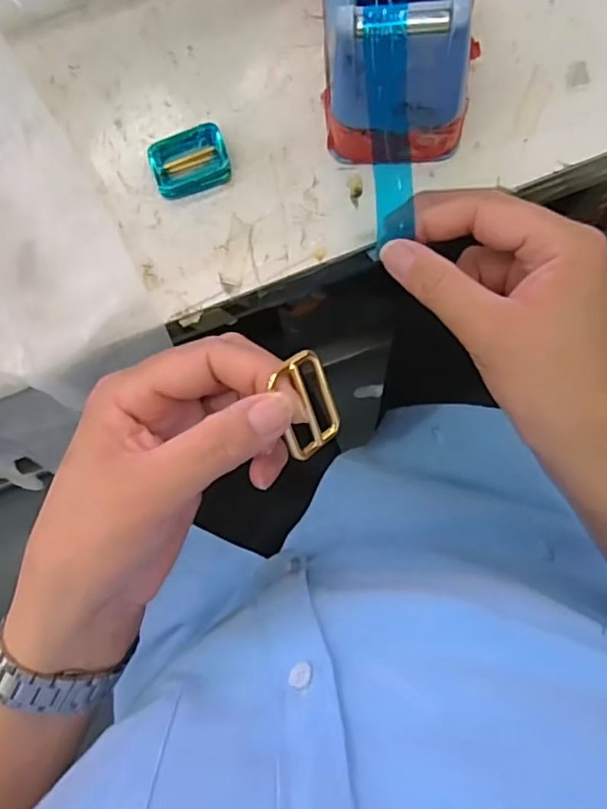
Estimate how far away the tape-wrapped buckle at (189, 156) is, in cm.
33.8
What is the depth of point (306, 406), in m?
0.254
